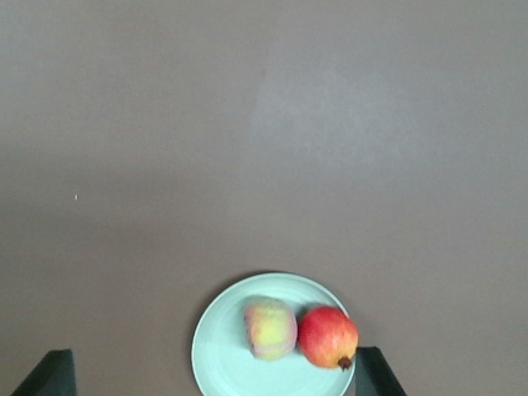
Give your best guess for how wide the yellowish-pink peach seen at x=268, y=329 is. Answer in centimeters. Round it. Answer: 7cm
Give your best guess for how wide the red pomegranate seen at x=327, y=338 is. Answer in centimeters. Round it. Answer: 8cm
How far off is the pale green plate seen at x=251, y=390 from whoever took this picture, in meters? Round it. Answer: 0.66m
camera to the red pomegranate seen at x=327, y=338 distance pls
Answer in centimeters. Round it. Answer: 60cm
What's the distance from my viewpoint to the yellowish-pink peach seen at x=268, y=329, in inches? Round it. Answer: 24in
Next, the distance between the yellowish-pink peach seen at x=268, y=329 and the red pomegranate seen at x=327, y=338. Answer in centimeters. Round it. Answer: 8cm
